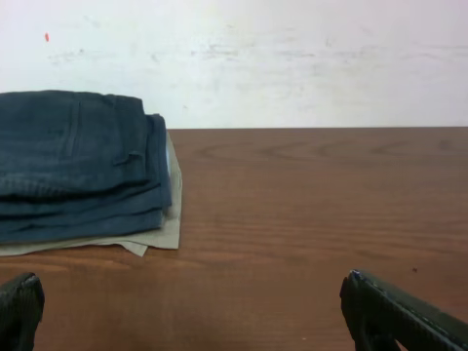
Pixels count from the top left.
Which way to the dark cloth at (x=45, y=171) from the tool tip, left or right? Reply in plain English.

Relative to my fingers, the dark cloth is on my left.

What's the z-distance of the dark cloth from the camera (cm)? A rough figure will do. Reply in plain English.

The depth of the dark cloth is 33cm.

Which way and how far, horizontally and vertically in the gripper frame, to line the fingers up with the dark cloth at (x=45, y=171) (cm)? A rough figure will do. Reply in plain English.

Aligning the claw with the dark cloth at (x=45, y=171) in the gripper's frame takes 15cm left and 7cm down.

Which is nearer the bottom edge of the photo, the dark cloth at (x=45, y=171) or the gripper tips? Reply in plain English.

The gripper tips are nearer the bottom of the photo than the dark cloth at (x=45, y=171).

